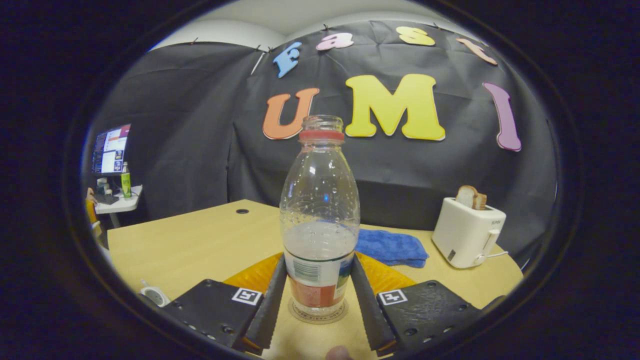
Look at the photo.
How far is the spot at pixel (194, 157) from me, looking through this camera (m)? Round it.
0.82 meters.
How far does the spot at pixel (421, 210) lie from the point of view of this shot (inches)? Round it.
19 inches.
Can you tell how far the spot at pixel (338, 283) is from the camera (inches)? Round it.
4 inches.
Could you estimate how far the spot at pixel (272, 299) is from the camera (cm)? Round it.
6 centimeters.
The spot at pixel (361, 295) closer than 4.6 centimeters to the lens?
No.
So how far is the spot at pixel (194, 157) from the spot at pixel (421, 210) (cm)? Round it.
128 centimeters.
